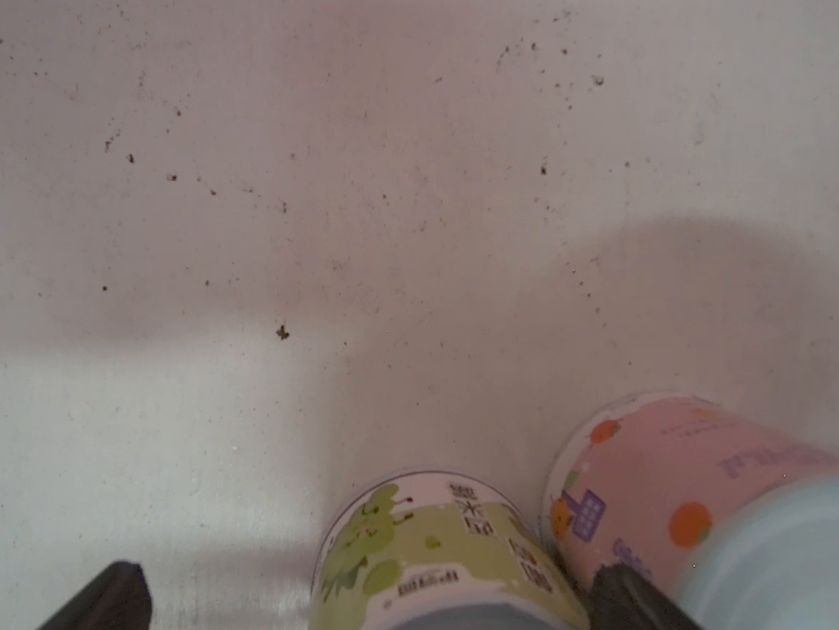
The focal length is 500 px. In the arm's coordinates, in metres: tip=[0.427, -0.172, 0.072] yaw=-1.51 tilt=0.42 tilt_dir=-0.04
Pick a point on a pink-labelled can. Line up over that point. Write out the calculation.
Pink-labelled can: pixel (837, 570)
Spot straight below the gripper: (358, 476)
Error right in the picture ≈ 0.091 m
Error up in the picture ≈ 0.002 m
Picture right, in the arm's axes = (cos(yaw), sin(yaw)) = (cos(-1.51), sin(-1.51)) = (0.061, -0.998)
Picture up, in the arm's axes = (-sin(yaw), cos(yaw)) = (0.998, 0.061)
Move = error right × picture right + error up × picture up = 0.091 × (0.061, -0.998) + 0.002 × (0.998, 0.061) = (0.008, -0.091) m
Target = tip + move = (0.427, -0.172) + (0.008, -0.091) = (0.435, -0.263) m
Distance to move = √(0.008² + (-0.091)²) = 0.091 m
Lined up to begin with (within 0.02 m)? 0.091 ≥ 0.02, so no
